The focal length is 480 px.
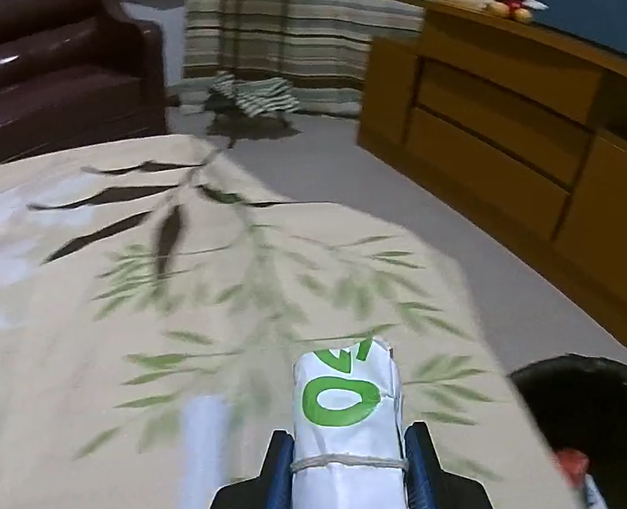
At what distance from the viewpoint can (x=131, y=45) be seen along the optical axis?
163.6 centimetres

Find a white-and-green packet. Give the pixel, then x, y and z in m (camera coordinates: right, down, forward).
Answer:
[347, 488], at (0.007, 0.050, 0.092)

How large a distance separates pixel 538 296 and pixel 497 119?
1.767 feet

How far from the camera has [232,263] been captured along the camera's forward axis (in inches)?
10.17

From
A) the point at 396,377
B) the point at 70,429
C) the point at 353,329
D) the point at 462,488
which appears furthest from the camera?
the point at 353,329

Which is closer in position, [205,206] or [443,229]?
[205,206]

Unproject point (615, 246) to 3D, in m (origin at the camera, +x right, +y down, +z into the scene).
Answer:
(0.778, -0.047, 1.050)

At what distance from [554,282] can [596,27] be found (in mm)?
974

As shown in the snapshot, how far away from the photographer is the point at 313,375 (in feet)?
0.390

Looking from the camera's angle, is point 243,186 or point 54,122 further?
point 54,122

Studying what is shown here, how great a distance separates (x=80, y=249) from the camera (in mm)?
263

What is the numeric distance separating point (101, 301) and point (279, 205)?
14.3cm

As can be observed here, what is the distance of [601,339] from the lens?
3.613 feet

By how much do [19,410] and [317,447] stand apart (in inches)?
5.71

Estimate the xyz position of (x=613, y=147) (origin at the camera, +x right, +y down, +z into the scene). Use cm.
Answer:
(73.3, -29.6, 99.0)

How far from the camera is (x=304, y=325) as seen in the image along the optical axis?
0.724 ft

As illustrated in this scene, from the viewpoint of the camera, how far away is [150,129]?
1.760 m

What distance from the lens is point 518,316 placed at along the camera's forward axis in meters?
1.162
